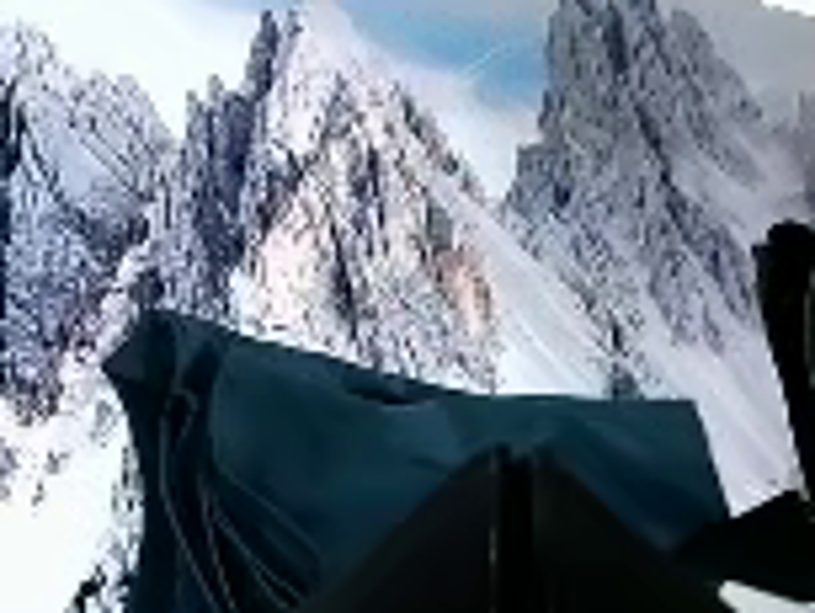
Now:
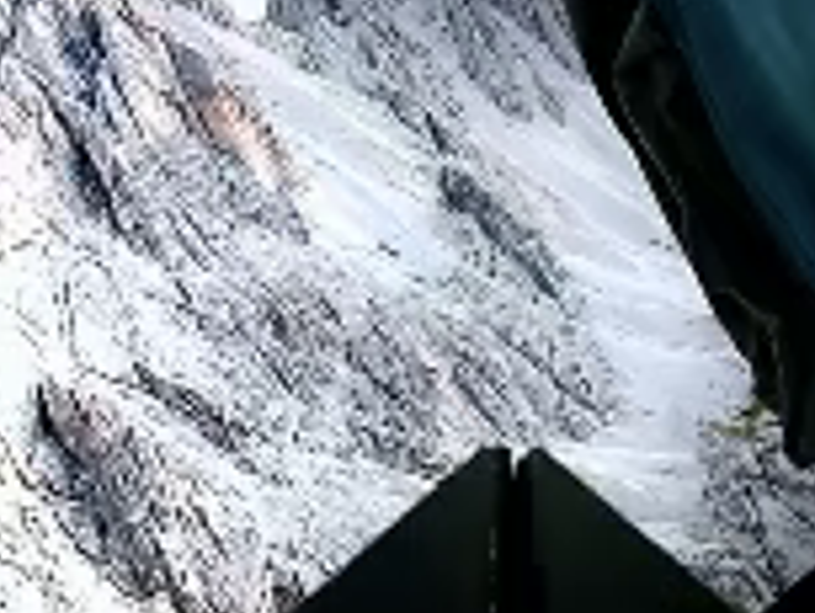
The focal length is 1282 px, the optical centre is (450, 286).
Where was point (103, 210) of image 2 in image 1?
[347, 318]
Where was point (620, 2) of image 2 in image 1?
[804, 267]
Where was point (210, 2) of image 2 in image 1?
[467, 175]
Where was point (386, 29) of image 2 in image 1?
[595, 236]
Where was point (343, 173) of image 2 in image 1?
[535, 345]
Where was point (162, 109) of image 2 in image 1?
[410, 250]
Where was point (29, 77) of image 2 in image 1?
[319, 195]
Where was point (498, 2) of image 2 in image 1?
[688, 239]
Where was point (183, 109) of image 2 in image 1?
[426, 255]
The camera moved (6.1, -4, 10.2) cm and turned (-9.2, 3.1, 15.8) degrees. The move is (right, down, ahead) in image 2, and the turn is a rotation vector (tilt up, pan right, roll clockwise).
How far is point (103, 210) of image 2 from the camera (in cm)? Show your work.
In image 1: (347, 318)
Lens distortion: small
With the camera's turn undone = (347, 318) rotated by (9.2, -3.1, -15.8) degrees = (261, 150)
Disparity in x = 261 - 103 = 158 px
Pixels from centre = 261 - 450 = -189 px
Depth = (focal length · move right - pixels from centre · move ahead) / disparity = (1282 · 6.1 - (-189) · 10.2) / 158 = (7820.2 - (-1927.8)) / 158 = 9748 / 158 = 61.7 cm
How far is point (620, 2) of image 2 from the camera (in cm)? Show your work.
In image 1: (804, 267)
Lens distortion: small
With the camera's turn undone = (804, 267) rotated by (9.2, -3.1, -15.8) degrees = (691, -25)
Disparity in x = 691 - 620 = 71 px
Pixels from centre = 691 - 450 = 241 px
Depth = (focal length · move right - pixels from centre · move ahead) / disparity = (1282 · 6.1 - 241 · 10.2) / 71 = (7820.2 - 2458.2) / 71 = 5362 / 71 = 75.5 cm
